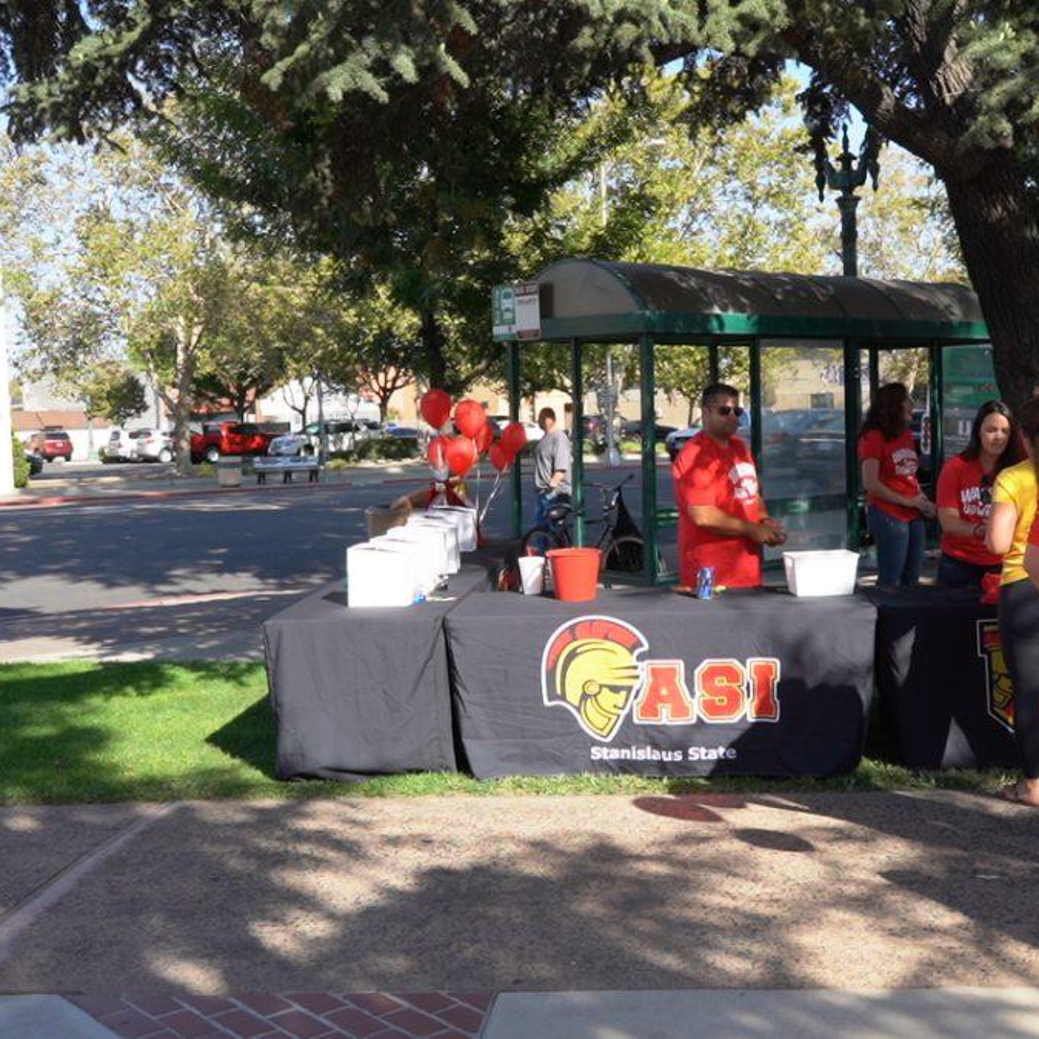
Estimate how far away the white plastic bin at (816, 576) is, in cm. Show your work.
Edges: (784, 574), (857, 572)
Real span ≈ 33.8 cm
Span in pixels = √((857 - 784)² + (574 - 572)²) = 73 px
Focal length ≈ 1490 px
Depth = focal length · real span / span in pixels = 1490 · 33.8 / 73 = 689.9 cm
